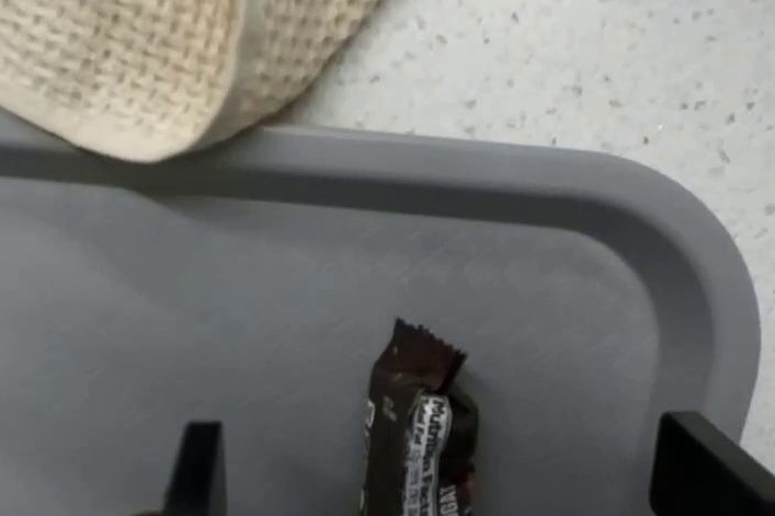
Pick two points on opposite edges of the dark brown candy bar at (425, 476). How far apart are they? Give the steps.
True size ≈ 2.9 cm
Opposite edges: (364, 473), (472, 479)
Apparent size = √((472 − 364)² + (479 − 473)²) = 108 px
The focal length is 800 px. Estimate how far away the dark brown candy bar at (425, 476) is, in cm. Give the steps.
Depth = focal length × true size ÷ apparent size = 800 × 2.9 ÷ 108 = 21.5 cm
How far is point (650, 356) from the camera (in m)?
0.225
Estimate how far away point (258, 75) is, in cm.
17.3
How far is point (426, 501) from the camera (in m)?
0.205
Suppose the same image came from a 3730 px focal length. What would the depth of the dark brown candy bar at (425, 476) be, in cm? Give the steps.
Depth = focal length × true size ÷ apparent size = 3730 × 2.9 ÷ 108 = 100.2 cm
